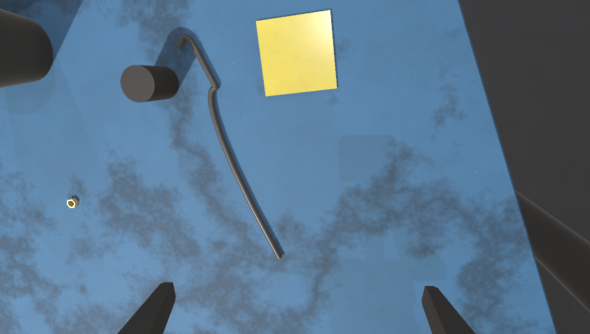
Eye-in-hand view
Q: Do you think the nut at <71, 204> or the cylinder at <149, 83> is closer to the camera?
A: the cylinder
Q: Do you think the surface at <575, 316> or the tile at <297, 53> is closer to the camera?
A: the tile at <297, 53>
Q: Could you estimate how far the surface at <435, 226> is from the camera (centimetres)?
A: 35.6 centimetres
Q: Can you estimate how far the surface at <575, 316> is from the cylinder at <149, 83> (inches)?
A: 63.1 inches
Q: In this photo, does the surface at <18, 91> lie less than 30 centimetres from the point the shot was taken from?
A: no
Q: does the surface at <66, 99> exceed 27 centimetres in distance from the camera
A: yes
